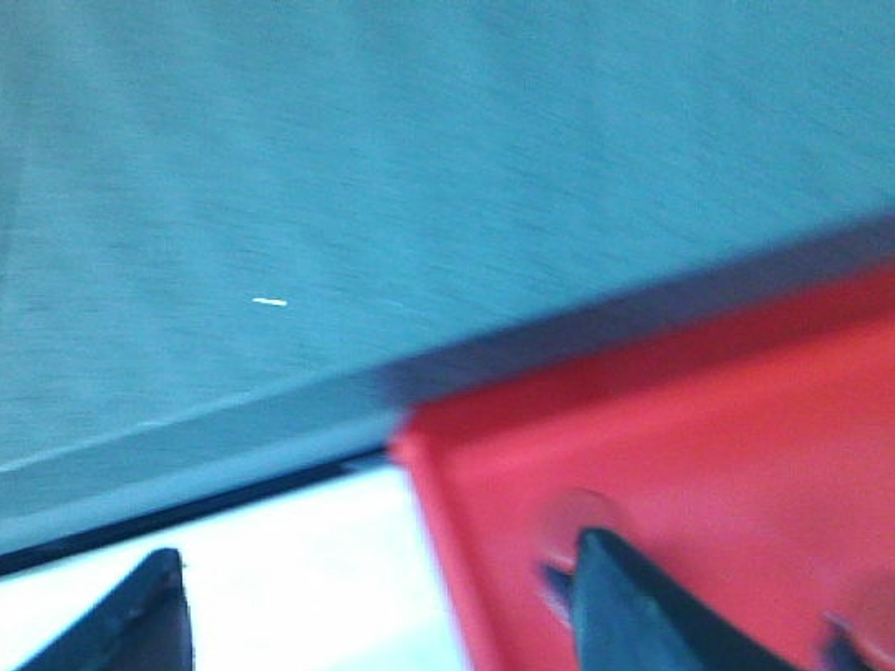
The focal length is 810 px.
[INFO] the red tray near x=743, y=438 forward distance from tips along the gripper's axis: 29.0cm
[INFO] the red tray left/right of gripper: right
